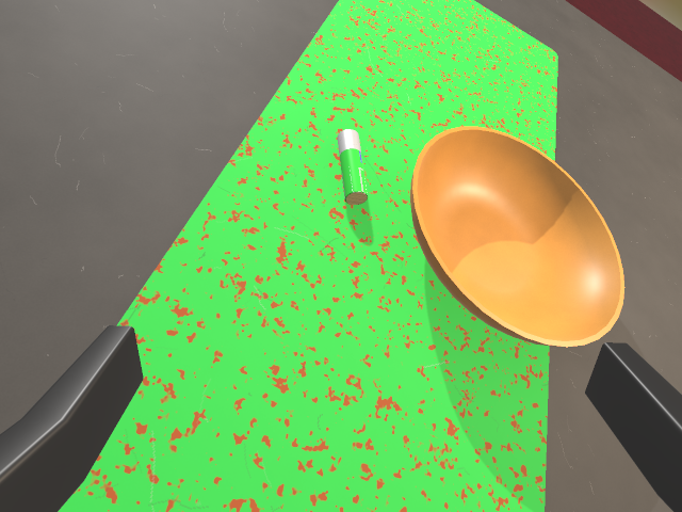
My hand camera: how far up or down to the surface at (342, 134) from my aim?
up by 1.1 centimeters

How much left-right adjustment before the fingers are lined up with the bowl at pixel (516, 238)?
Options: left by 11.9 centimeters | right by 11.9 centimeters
right by 11.9 centimeters

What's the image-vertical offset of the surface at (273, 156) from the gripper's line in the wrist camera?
up by 0.2 centimeters

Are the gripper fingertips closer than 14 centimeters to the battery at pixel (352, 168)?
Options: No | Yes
No

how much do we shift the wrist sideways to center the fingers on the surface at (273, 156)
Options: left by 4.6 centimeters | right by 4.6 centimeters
left by 4.6 centimeters

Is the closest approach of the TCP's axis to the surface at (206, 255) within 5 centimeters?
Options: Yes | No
No

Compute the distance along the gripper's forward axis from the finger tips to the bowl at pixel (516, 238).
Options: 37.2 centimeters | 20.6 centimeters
20.6 centimeters

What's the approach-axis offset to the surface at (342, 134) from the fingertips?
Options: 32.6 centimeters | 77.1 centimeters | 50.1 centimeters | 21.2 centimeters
21.2 centimeters

